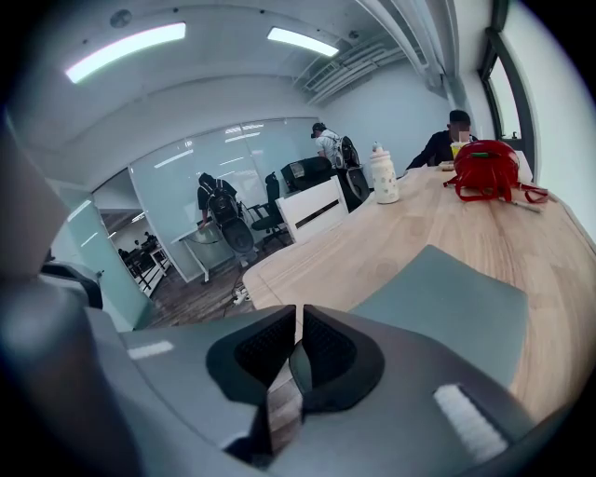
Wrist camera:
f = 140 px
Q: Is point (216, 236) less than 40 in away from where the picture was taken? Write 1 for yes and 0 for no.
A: 0
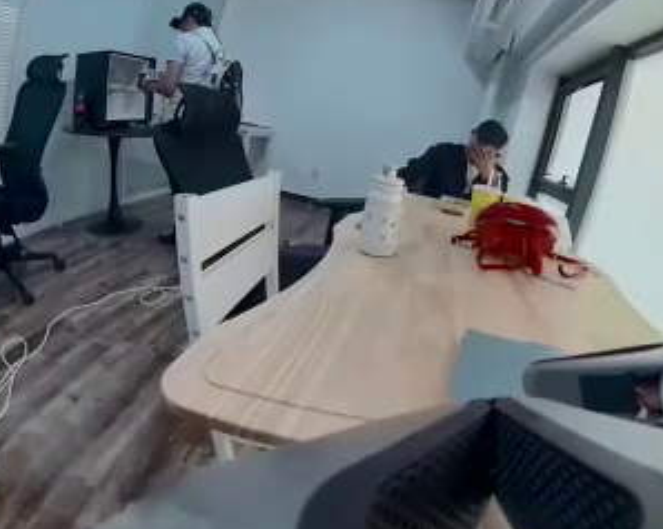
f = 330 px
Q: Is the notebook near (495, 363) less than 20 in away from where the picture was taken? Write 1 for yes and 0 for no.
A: 1
